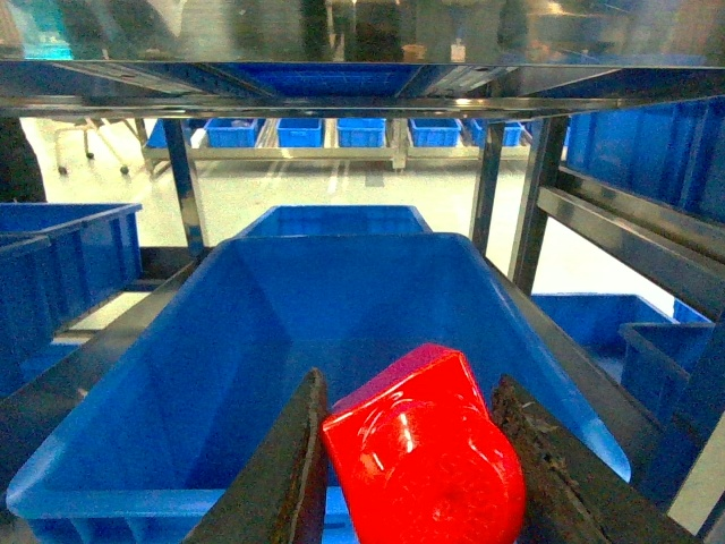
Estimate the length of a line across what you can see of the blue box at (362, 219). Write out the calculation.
Physical span ≈ 33.0 cm
Edge pixels: (254, 221), (422, 218)
Span in pixels = √((422 - 254)² + (221 - 218)²) = 168 px
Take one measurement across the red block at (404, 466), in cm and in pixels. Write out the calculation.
Physical span ≈ 2.8 cm
Edge pixels: (342, 488), (501, 432)
Span in pixels = √((501 - 342)² + (488 - 432)²) = 169 px
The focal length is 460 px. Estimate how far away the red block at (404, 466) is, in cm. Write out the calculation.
Distance from the camera = focal length × physical span / span in pixels = 460 × 2.8 / 169 = 7.6 cm
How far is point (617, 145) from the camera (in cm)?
83.1
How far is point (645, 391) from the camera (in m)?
0.729
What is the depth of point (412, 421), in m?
0.077
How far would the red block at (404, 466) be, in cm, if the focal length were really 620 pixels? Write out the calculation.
Distance from the camera = focal length × physical span / span in pixels = 620 × 2.8 / 169 = 10.3 cm
